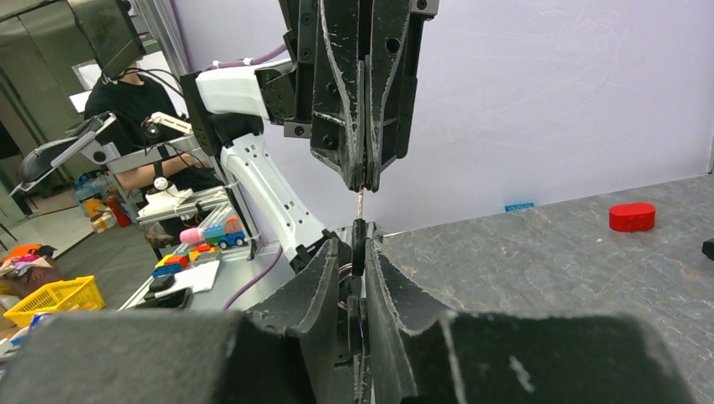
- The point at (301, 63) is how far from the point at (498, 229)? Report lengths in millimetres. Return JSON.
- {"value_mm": 591}
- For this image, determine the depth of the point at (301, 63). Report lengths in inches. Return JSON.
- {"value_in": 8.5}
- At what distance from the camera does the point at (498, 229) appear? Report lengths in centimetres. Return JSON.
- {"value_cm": 70.2}
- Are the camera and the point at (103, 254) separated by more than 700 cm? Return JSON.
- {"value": false}
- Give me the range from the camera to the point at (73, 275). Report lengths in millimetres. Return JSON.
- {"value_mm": 3233}
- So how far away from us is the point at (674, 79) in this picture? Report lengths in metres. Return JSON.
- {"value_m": 0.676}
